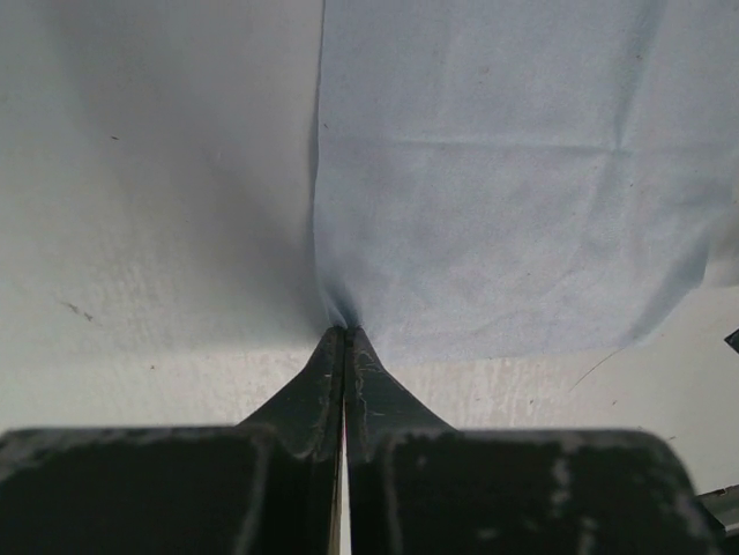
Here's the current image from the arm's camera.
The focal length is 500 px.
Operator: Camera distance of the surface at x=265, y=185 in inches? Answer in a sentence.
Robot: The image puts the surface at x=265, y=185 at a depth of 4.8 in.
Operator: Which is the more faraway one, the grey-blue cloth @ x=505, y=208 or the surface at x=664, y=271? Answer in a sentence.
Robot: Out of the grey-blue cloth @ x=505, y=208 and the surface at x=664, y=271, the one further from the camera is the surface at x=664, y=271.
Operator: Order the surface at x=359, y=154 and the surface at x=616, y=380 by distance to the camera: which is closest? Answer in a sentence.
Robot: In this photo, of the surface at x=359, y=154 and the surface at x=616, y=380, the one closer to the camera is the surface at x=359, y=154.
